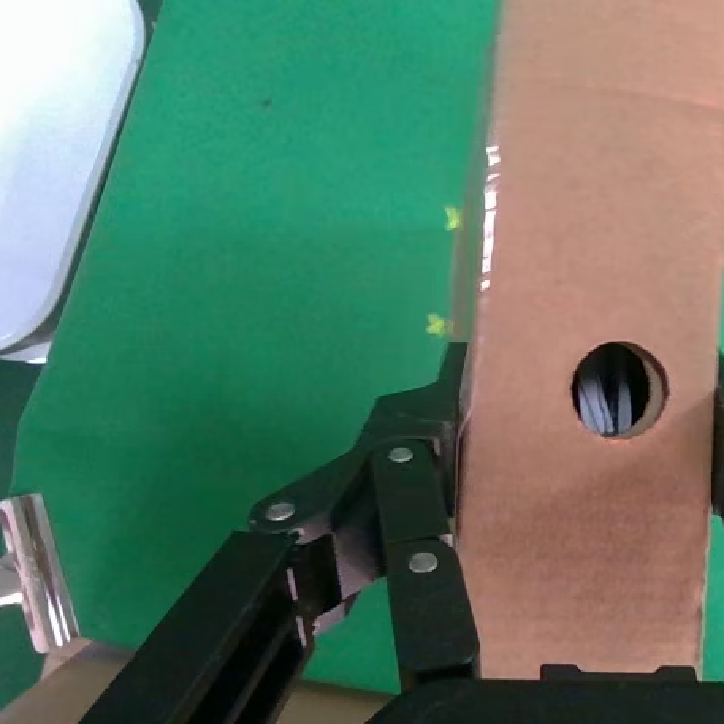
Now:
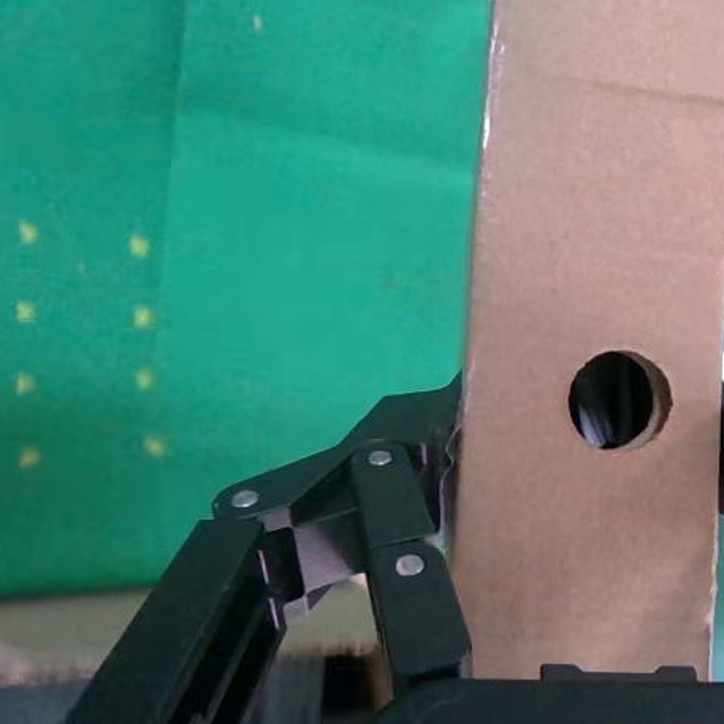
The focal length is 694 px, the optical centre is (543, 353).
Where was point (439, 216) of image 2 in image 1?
out of view
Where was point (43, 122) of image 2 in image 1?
[483, 75]
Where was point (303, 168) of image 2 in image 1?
out of view
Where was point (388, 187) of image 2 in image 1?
out of view
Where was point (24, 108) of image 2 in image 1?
[464, 55]
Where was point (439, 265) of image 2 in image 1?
out of view
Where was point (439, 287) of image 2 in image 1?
out of view
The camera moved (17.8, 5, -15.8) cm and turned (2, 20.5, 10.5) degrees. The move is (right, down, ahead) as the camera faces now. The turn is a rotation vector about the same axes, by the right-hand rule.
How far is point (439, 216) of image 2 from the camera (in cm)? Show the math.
Match in image 1: out of view, so can't triangulate
Estimated depth ≈ 62.2 cm
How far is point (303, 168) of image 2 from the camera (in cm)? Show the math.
Match in image 1: out of view, so can't triangulate
Estimated depth ≈ 57.8 cm
